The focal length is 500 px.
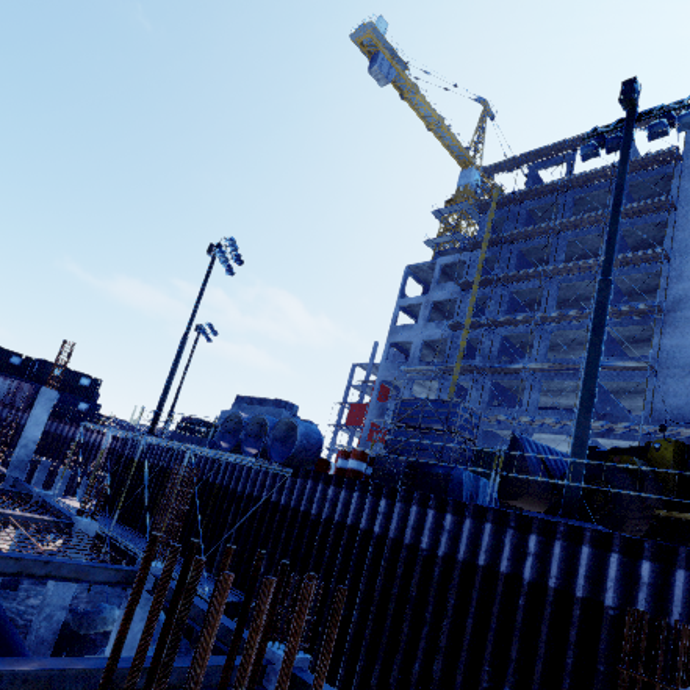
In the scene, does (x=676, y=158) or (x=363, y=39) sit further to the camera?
(x=363, y=39)

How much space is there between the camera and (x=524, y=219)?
4465cm

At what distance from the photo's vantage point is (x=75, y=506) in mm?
23581

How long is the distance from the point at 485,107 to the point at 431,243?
2167 cm

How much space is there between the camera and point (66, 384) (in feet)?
164

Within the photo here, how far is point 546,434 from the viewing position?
35.1 meters

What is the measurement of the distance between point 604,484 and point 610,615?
15.1 ft

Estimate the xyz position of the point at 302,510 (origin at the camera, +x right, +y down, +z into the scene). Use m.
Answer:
(-1.26, 4.98, 14.52)

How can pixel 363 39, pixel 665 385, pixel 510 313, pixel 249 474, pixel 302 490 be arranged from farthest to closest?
1. pixel 363 39
2. pixel 510 313
3. pixel 665 385
4. pixel 249 474
5. pixel 302 490

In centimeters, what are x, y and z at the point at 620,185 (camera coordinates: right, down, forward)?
(675, -385, 1271)

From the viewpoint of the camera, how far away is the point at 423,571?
11116mm

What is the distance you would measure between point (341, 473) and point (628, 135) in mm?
11976

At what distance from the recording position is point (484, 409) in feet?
129

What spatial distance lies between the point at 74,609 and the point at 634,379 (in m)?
33.2

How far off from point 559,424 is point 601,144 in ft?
76.0

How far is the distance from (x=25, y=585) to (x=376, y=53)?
194ft

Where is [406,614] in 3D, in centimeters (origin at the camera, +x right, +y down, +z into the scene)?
(139, 618, 1097)

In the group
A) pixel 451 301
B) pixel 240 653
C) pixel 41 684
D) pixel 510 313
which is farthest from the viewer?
pixel 451 301

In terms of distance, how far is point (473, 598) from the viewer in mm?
10044

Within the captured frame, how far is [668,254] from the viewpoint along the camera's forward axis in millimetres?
34712

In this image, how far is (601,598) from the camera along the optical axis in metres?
8.61

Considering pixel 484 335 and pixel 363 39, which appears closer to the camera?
pixel 484 335
